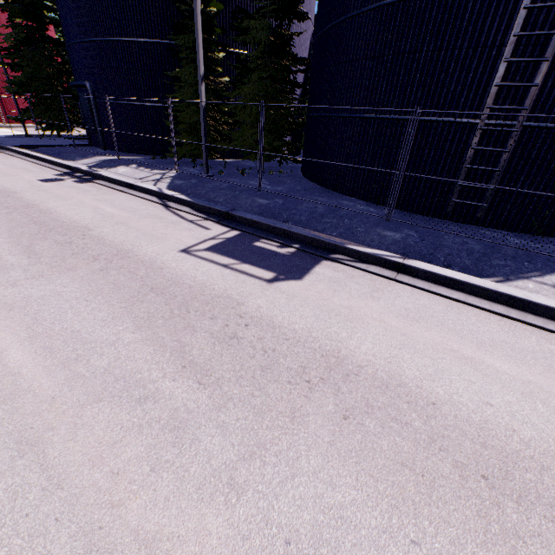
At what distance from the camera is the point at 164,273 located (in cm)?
537

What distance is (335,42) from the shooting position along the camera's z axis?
1098cm

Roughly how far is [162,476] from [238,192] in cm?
1014

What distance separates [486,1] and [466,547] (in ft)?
36.9

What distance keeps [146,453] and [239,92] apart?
54.3 feet

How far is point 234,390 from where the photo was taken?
317 centimetres

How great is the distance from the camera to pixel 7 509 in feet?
6.95

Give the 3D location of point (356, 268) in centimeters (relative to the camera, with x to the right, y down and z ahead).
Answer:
(174, -20, 607)

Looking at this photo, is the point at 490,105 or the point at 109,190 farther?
the point at 109,190

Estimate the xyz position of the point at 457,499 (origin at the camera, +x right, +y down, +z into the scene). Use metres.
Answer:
(1.54, 1.89, 2.37)

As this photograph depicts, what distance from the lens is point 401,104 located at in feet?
30.1

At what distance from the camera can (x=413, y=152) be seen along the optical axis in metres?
9.40

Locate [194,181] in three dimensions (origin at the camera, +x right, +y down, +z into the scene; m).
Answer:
(-3.73, -4.32, 12.50)

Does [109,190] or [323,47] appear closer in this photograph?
[109,190]

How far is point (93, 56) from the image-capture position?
17.0 meters

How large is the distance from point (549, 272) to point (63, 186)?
1551 centimetres

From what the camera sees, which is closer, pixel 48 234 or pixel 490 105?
pixel 48 234

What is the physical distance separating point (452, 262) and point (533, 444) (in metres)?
4.79

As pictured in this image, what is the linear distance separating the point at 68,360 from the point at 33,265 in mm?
3104

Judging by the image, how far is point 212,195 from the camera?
10.9 metres

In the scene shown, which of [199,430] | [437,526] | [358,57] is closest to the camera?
[437,526]

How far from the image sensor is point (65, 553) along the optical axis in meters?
1.93

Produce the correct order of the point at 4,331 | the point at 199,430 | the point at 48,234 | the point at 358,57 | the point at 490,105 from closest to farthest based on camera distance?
the point at 199,430, the point at 4,331, the point at 48,234, the point at 490,105, the point at 358,57
